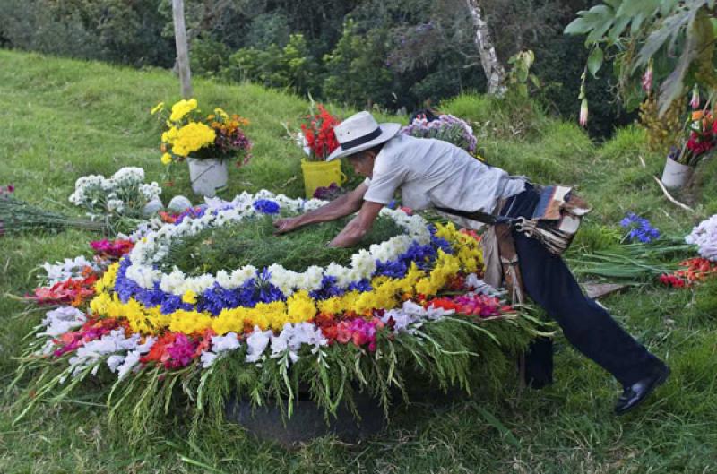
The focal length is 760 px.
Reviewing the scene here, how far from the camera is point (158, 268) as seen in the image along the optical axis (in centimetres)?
381

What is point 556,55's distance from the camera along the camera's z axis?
1500 centimetres

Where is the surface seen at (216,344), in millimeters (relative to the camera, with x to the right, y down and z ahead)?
(-595, 450, 3178)

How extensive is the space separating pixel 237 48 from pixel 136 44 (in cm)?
243

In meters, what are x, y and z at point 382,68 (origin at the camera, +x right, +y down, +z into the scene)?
(0.52, -3.70, 16.66)

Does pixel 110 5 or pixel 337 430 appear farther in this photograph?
pixel 110 5

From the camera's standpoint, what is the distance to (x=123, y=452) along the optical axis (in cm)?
324

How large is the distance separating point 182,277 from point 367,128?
1104 mm

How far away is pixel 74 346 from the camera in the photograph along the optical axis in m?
3.43

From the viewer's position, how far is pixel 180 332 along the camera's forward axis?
3318 millimetres

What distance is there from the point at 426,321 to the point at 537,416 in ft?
2.31

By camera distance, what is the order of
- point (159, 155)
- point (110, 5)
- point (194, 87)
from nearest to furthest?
point (159, 155) → point (194, 87) → point (110, 5)

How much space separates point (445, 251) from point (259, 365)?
4.16 ft

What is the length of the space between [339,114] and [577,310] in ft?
20.0

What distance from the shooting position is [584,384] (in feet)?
12.2

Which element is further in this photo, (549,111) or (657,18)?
(549,111)

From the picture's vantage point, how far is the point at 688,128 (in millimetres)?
5312

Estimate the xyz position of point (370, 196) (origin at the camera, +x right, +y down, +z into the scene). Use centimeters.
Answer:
(5, -17, 327)

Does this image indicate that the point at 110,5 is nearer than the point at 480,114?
No

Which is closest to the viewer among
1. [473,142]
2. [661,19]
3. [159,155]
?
[661,19]

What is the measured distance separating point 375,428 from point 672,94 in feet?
7.21

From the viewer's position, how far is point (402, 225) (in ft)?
13.1

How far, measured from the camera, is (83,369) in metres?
3.30
